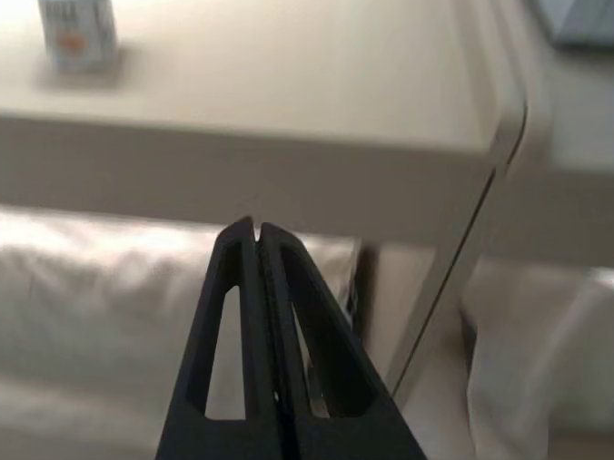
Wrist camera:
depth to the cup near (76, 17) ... 15.2 in
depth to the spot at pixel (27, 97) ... 15.2 in
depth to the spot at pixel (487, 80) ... 15.9 in
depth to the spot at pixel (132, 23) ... 18.2 in
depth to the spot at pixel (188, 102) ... 15.5 in
